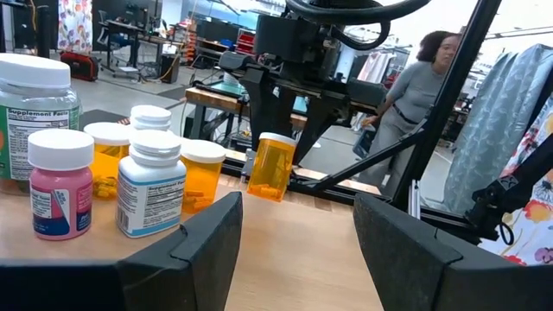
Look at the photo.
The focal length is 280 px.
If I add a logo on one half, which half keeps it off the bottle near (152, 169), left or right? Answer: Right
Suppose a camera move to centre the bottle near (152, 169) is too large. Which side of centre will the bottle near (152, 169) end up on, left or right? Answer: Right
